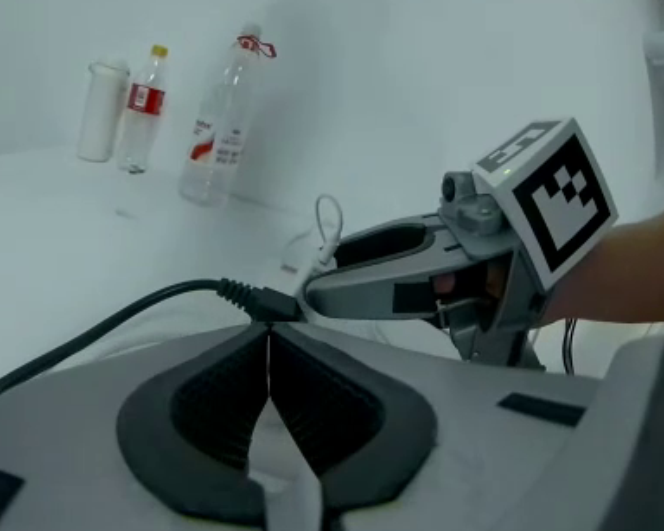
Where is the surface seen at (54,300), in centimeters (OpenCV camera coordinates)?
(-19.3, 4.0, 12.7)

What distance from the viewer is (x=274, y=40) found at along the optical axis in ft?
1.175

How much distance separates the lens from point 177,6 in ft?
0.879

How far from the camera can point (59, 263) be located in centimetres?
15.0

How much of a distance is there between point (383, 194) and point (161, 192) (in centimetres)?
45.2

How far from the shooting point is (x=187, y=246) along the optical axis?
0.272 meters

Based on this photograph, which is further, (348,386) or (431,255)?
(431,255)

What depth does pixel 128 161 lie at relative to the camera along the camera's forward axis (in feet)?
1.216

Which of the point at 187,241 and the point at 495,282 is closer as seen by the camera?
the point at 495,282

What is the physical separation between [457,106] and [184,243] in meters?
0.616

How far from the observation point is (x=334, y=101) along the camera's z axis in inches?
17.59

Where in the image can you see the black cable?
(94, 334)

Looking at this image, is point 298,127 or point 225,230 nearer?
point 225,230

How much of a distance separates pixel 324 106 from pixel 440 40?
309mm

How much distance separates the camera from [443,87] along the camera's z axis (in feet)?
1.587

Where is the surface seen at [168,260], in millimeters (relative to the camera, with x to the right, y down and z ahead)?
(-164, 2, 235)

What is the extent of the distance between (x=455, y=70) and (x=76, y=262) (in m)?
0.732

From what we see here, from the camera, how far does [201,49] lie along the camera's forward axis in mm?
328
